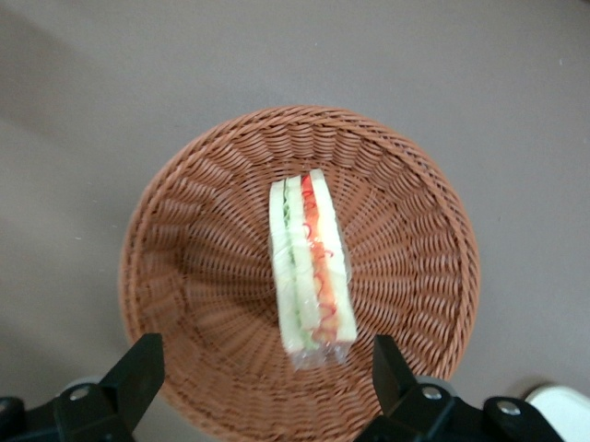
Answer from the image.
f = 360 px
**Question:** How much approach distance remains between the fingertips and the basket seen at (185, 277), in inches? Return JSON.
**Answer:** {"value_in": 6.5}

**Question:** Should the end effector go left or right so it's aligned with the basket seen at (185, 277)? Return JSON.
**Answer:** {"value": "left"}

